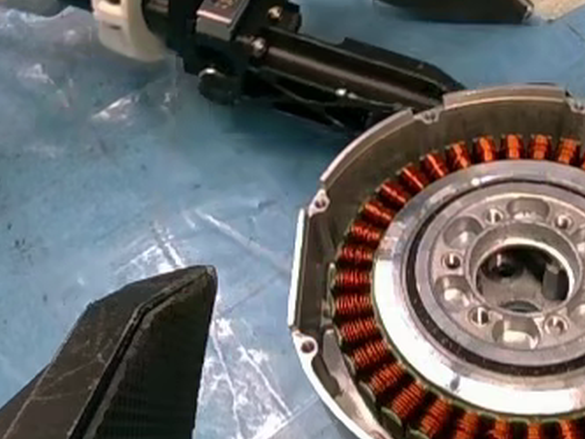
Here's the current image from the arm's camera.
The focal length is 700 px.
I want to know how far point (278, 262) is from the camera. Tell me briefly.
=> Point (278, 262) sits 7 inches from the camera.
Is point (48, 255) farther from the camera than point (329, 378)? True or false?
=> true
Which is the closer of the two, point (192, 251) or point (6, 81)? Tell me briefly.
=> Of point (6, 81) and point (192, 251), the one nearer the lens is point (192, 251).
What distance separates point (278, 229) from the camera? Tell me briefly.
=> Along the camera's viewing axis, point (278, 229) is 7 inches out.
how far away is point (276, 253) from the camera in this shot
Tell me briefly.
=> The distance between the lens and point (276, 253) is 7 inches.
How much is the distance from point (276, 253) to point (6, 81)? Tell me briefly.
=> The vector from point (276, 253) to point (6, 81) has a length of 5 inches.
